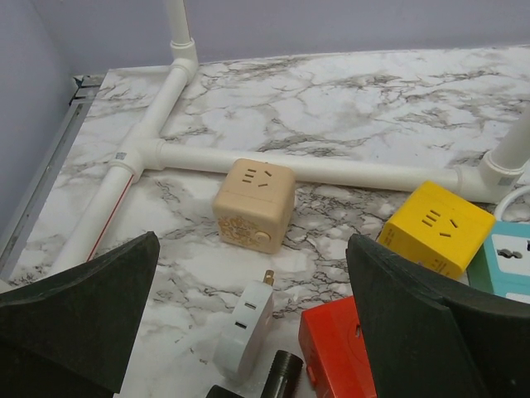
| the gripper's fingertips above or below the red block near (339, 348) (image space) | Above. |
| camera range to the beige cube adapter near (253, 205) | 25.3 cm. |
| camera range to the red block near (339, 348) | 18.3 cm. |
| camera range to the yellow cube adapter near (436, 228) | 23.2 cm. |
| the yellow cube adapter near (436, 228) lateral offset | Right: 12.9 cm. |
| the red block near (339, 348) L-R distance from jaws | Right: 4.8 cm. |
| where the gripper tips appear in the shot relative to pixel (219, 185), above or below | Below. |
